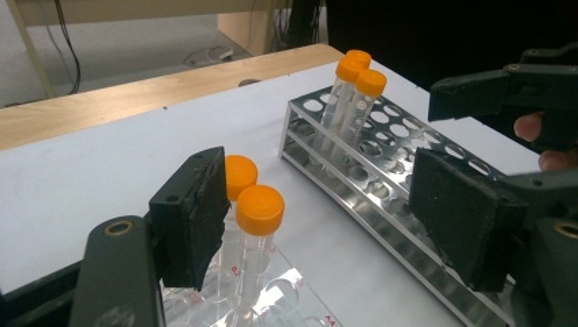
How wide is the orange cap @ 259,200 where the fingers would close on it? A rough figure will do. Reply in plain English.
A gripper closing on the orange cap @ 259,200 needs an opening of about 2 cm.
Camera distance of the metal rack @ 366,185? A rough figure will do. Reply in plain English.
Looking through the camera, the metal rack @ 366,185 is about 26 cm away.
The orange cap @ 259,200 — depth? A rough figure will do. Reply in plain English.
Looking through the camera, the orange cap @ 259,200 is about 13 cm away.
